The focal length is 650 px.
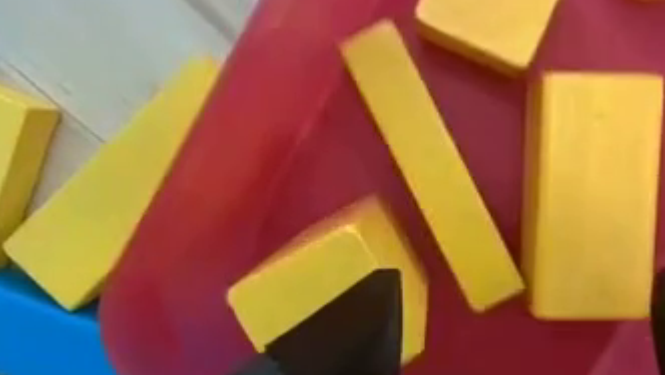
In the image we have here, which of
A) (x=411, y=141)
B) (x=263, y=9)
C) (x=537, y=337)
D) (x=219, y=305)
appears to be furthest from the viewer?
(x=537, y=337)

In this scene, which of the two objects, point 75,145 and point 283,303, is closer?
point 283,303

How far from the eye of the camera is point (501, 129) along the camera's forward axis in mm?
182

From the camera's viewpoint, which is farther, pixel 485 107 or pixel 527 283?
pixel 485 107

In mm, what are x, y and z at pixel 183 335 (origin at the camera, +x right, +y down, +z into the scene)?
(-31, 32, 151)

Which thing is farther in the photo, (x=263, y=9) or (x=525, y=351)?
(x=525, y=351)

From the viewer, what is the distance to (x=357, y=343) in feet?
0.26

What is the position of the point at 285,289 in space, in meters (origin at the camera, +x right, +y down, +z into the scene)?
(-0.009, 0.020, 0.132)

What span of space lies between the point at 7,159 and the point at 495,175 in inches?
5.16

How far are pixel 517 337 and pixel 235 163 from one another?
0.315 feet

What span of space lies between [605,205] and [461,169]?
0.120ft

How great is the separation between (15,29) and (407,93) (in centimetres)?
12.1

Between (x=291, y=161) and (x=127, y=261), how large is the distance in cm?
6.8

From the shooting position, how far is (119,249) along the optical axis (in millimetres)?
188

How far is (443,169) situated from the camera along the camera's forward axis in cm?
14.5

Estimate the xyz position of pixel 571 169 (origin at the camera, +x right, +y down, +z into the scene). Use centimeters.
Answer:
(5.6, -0.4, 14.6)

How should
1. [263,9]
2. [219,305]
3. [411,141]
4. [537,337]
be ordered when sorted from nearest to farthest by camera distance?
[263,9]
[411,141]
[219,305]
[537,337]

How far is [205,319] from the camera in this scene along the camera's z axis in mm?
159

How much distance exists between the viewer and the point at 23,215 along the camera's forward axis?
206mm

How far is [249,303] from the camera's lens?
13.4 centimetres

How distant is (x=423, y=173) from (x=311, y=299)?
37 millimetres

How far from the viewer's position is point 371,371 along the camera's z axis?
0.09m

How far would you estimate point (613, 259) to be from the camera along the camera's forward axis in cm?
14.7
